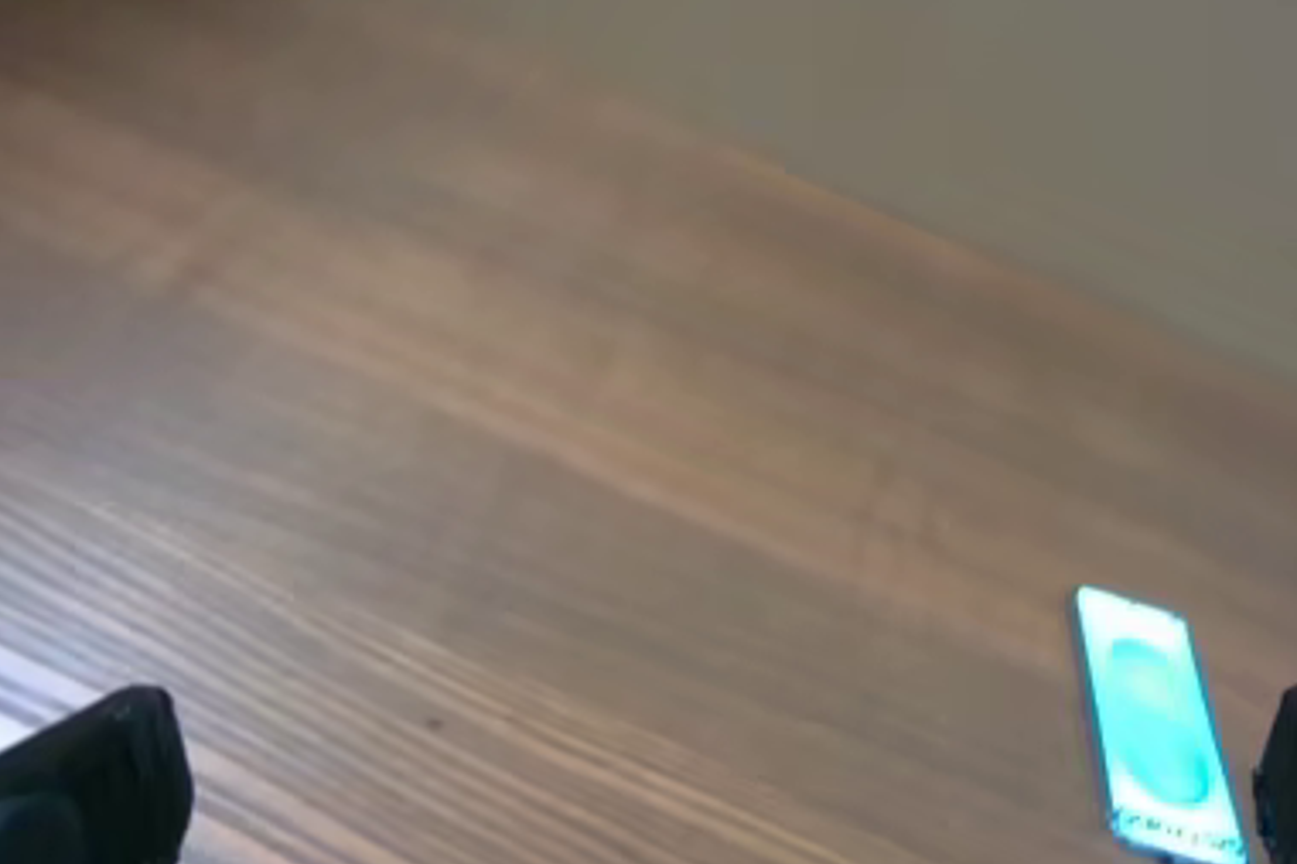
Q: Compute the real length of the phone located at (1175, 814).
A: 14.1 centimeters
Q: distance from camera to the phone located at (1175, 814)?
A: 50.8 centimeters
